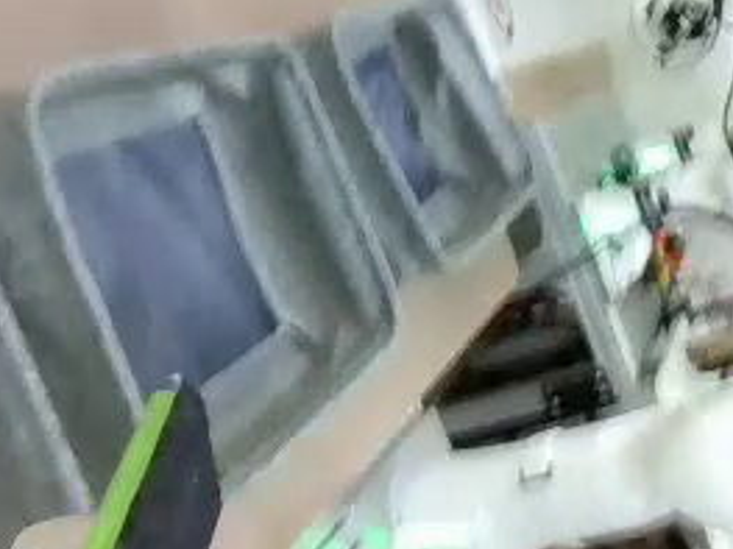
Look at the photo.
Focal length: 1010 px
Which is the more distant of the point at (642, 338) and the point at (227, 118)? Reply in plain English.
Answer: The point at (642, 338) is further away.
Could you estimate how far the point at (96, 333) is from the camera? Reply in plain English.
Answer: That's 42 cm.
Give the 3D distance separating the point at (227, 118) and the point at (494, 544). Reply in plain English.
Answer: About 53 cm.
What is the depth value of the point at (447, 118)? Reply in plain English.
Answer: Approximately 99 cm.
What's the camera's distance to the point at (597, 397)? Reply in plain English.
Answer: The depth is 213 cm.
Estimate, in the real 3D scene, the distance from the point at (96, 333) to the point at (597, 397). Reply in plain English.
Answer: Somewhere around 183 cm.
